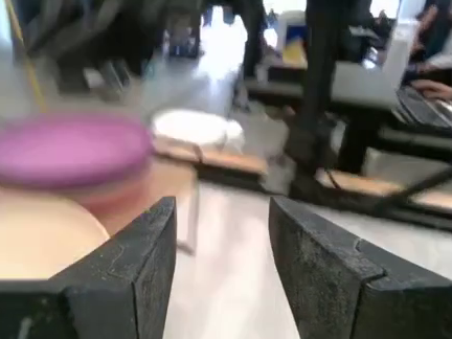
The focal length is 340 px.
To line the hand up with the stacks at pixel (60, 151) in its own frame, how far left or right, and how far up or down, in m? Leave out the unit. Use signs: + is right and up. [-0.16, -0.08]
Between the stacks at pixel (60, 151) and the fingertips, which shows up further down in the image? the fingertips
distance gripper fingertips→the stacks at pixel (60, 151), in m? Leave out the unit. 0.32
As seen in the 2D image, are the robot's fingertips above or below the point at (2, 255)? above
